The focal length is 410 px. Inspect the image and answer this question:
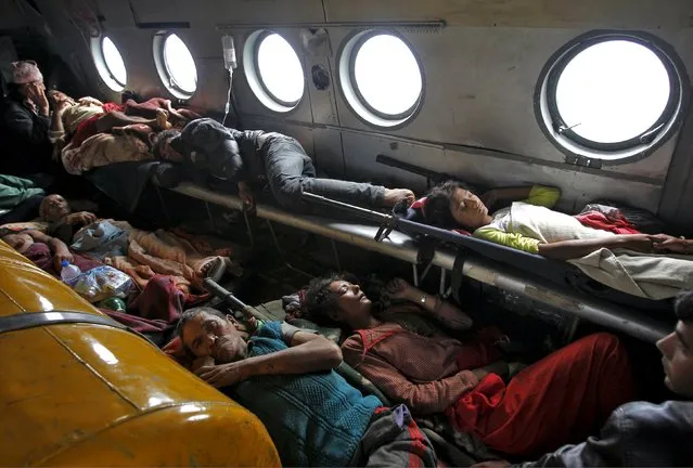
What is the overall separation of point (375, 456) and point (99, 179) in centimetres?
453

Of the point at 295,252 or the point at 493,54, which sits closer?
the point at 493,54

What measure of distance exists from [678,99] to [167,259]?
415cm

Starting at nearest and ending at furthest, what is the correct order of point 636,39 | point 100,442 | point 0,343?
point 100,442 < point 0,343 < point 636,39

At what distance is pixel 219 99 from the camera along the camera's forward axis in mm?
4637

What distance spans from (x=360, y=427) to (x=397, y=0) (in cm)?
273

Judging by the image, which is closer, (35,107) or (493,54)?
(493,54)

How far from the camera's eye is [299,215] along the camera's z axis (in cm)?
336

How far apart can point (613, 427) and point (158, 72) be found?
570cm

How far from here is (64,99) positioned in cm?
586

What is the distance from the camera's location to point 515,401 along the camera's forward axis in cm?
211

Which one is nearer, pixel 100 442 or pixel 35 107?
pixel 100 442

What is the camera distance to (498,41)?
2584 millimetres

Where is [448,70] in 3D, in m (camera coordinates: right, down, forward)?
(0.72, -1.15, 2.89)

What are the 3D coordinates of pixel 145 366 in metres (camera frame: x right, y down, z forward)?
(-0.63, 0.42, 1.29)

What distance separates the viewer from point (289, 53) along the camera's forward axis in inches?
160

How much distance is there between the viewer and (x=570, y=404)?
1986mm

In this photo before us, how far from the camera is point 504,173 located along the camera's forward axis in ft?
9.84

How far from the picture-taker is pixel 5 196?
4910 millimetres

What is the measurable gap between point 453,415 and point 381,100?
8.46 feet

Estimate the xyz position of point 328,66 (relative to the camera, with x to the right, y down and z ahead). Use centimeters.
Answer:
(-16, -142, 348)

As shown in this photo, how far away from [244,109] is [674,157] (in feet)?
12.5

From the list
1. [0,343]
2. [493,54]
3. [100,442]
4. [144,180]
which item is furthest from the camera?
[144,180]
